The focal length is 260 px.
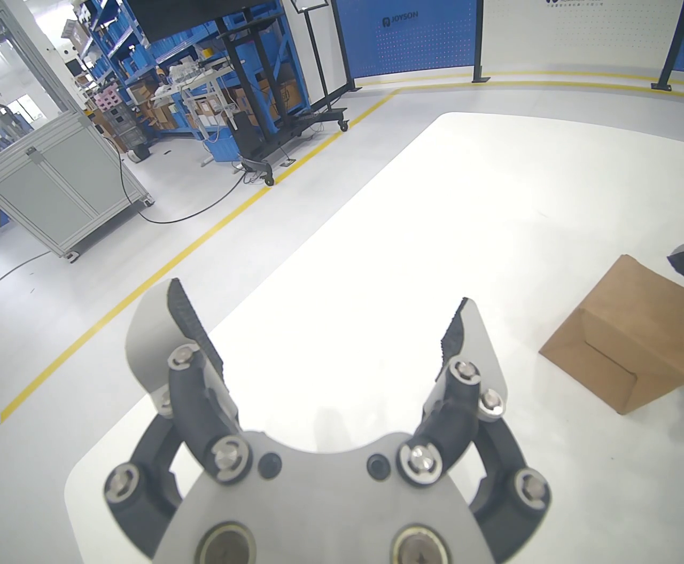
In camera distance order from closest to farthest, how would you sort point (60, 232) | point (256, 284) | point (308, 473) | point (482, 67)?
point (308, 473) → point (256, 284) → point (60, 232) → point (482, 67)

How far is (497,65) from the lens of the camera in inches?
86.78

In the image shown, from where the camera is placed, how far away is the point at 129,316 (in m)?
1.452

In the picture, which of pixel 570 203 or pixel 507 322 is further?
pixel 570 203

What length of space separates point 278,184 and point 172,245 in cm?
91.9

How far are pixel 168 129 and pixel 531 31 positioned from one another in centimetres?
494.5

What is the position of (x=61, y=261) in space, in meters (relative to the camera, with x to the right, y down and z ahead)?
(-2.531, -0.239, 2.279)

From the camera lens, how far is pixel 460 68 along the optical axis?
2.402 meters

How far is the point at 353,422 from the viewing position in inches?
9.48

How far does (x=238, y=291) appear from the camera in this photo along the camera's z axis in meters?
1.325

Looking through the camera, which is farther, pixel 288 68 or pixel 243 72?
pixel 288 68

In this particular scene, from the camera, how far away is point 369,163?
183.4cm

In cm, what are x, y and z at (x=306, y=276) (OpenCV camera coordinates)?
(-2.9, -1.6, 38.2)

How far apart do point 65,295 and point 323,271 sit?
8.083 ft

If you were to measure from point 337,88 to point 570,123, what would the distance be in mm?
3384

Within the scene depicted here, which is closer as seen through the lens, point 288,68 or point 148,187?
point 288,68

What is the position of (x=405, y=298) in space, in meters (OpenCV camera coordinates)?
(0.098, 0.015, 0.319)

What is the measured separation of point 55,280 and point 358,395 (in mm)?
2995

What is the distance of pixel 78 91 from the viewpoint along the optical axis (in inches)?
151.93

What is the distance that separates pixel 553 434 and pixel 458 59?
336.9 centimetres

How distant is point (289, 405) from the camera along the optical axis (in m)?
0.265

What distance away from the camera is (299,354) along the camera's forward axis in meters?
0.301

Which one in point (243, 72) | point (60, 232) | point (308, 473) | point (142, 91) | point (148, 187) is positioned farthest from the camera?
point (142, 91)
